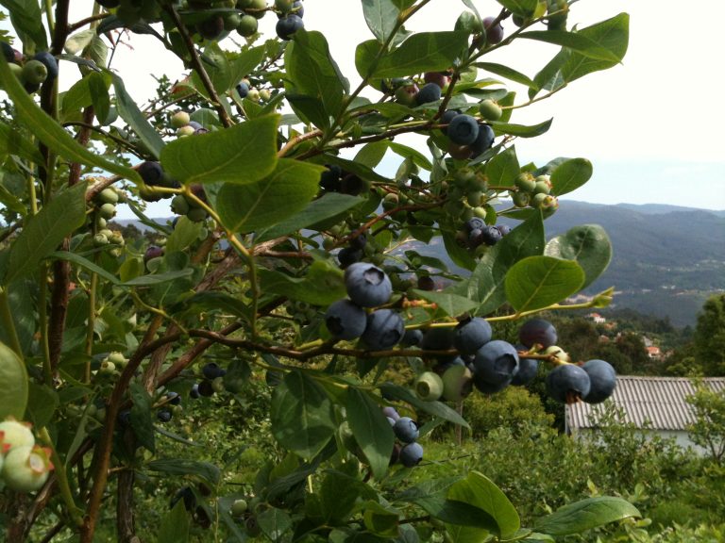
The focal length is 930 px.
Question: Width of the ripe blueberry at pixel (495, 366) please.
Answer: 1.7 cm

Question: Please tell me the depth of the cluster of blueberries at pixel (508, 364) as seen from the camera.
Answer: 28.4 cm

